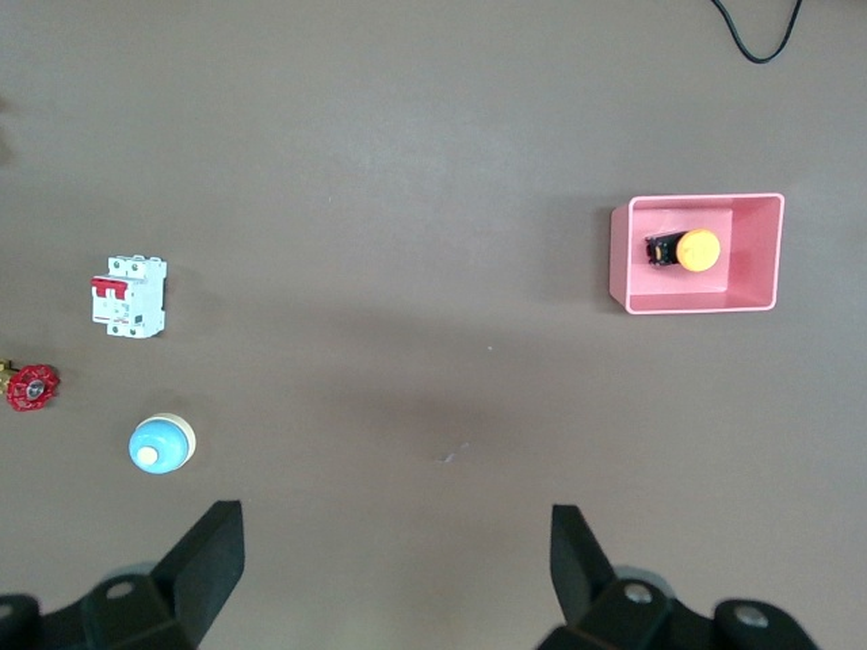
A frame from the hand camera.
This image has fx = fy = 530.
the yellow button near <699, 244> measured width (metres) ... 0.04
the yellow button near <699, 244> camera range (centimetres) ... 47
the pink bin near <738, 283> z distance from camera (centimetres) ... 54
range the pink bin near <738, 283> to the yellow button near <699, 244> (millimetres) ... 110
